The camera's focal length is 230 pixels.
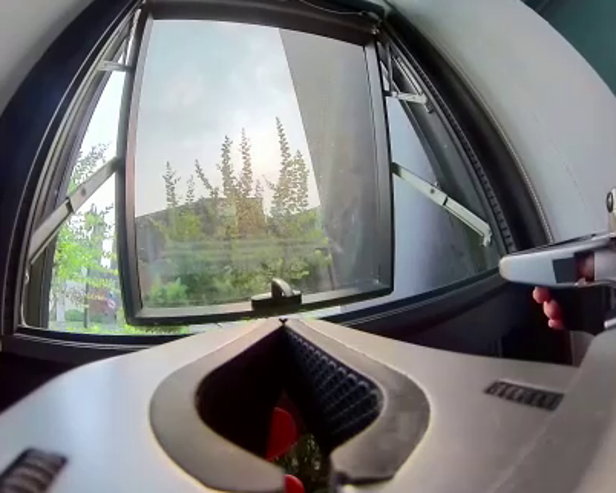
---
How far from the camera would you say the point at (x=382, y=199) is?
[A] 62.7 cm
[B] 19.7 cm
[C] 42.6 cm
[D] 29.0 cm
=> [A] 62.7 cm
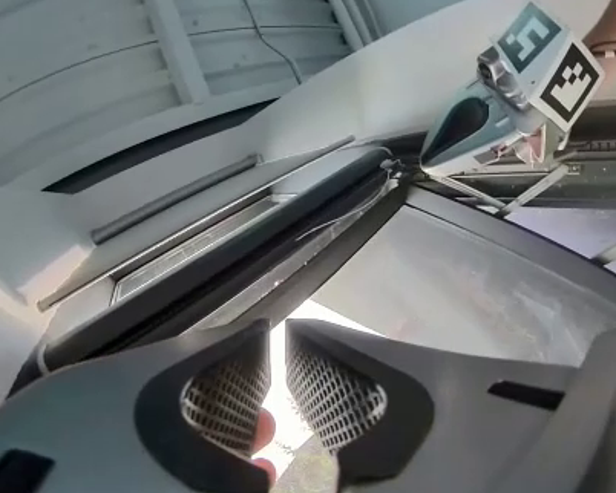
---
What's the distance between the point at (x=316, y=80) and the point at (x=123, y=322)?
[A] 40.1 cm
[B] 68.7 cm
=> [B] 68.7 cm
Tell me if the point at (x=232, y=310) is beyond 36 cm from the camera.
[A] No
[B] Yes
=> [A] No
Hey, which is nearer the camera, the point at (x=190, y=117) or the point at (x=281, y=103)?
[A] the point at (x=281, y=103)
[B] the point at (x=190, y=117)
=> [A] the point at (x=281, y=103)
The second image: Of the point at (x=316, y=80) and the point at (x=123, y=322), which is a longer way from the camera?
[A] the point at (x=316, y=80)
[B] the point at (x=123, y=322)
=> [A] the point at (x=316, y=80)
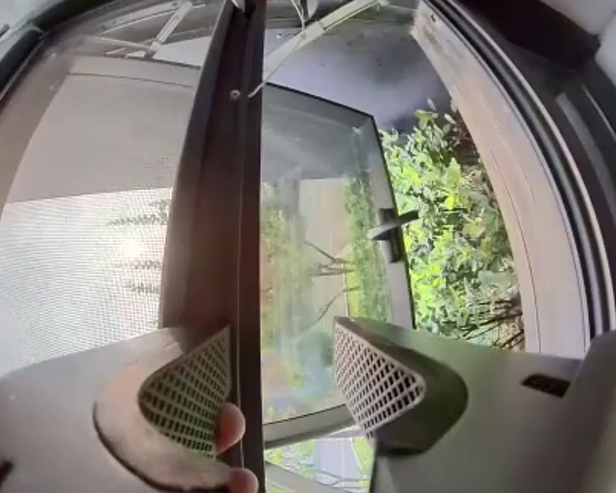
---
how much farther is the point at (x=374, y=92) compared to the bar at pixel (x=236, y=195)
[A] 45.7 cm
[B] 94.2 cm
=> [A] 45.7 cm
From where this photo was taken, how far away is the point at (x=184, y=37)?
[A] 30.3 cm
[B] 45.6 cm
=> [A] 30.3 cm
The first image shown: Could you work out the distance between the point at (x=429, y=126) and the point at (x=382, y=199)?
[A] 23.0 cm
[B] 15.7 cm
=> [A] 23.0 cm
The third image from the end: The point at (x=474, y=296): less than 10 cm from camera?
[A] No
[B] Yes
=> [A] No
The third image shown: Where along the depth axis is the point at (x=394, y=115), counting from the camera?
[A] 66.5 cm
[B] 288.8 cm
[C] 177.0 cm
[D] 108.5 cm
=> [A] 66.5 cm
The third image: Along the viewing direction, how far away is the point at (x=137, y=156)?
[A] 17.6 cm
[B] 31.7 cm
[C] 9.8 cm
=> [B] 31.7 cm
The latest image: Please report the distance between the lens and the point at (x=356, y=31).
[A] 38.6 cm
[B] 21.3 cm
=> [A] 38.6 cm
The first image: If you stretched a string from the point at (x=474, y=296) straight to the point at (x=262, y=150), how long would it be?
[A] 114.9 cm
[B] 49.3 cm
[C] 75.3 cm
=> [B] 49.3 cm
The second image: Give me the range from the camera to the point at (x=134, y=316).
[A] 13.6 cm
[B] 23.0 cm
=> [B] 23.0 cm
